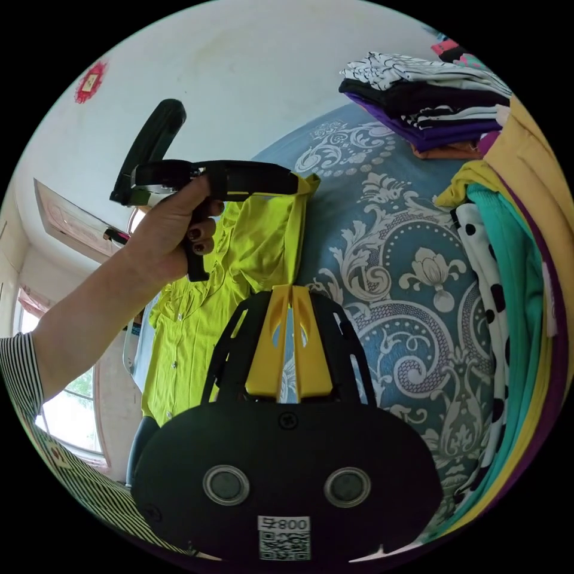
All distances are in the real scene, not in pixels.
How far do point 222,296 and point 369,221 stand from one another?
10.57 inches

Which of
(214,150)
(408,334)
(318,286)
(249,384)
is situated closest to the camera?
(249,384)

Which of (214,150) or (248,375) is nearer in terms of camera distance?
(248,375)

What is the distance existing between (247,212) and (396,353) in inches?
13.68

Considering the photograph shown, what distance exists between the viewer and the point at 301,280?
204 mm

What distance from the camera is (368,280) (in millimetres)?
152

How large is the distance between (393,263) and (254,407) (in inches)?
6.28

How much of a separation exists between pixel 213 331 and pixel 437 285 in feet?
1.073

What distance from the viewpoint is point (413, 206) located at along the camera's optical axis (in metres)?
0.142

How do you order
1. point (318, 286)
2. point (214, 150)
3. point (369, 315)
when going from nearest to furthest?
point (369, 315), point (318, 286), point (214, 150)

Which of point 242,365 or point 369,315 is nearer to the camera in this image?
point 242,365

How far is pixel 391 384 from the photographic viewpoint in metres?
0.109

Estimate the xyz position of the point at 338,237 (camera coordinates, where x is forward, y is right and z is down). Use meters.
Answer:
(0.190, 0.059, -0.065)

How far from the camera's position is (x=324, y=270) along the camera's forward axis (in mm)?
188

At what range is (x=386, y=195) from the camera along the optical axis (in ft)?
0.548

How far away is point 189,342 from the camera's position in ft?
1.100

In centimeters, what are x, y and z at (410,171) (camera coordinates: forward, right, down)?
(15.3, 16.0, -15.8)

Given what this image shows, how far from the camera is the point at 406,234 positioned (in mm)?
139

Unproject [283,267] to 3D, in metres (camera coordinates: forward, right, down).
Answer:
(0.216, -0.008, -0.031)

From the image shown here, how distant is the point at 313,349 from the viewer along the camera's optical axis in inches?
2.94

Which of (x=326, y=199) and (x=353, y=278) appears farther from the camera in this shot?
(x=326, y=199)

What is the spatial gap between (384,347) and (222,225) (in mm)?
451

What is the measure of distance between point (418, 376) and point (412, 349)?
24 millimetres
